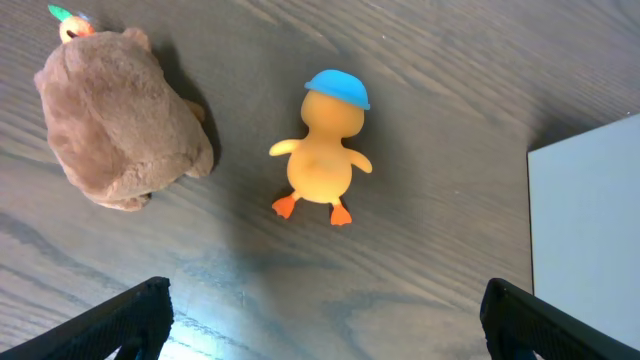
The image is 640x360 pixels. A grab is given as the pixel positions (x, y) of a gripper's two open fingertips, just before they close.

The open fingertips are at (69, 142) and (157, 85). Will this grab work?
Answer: No

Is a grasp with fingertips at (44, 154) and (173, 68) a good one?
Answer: Yes

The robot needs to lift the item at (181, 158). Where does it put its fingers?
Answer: [[37, 144], [183, 78]]

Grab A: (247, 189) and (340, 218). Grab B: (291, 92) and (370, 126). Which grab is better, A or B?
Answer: B

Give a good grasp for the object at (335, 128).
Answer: [[281, 119], [371, 142]]

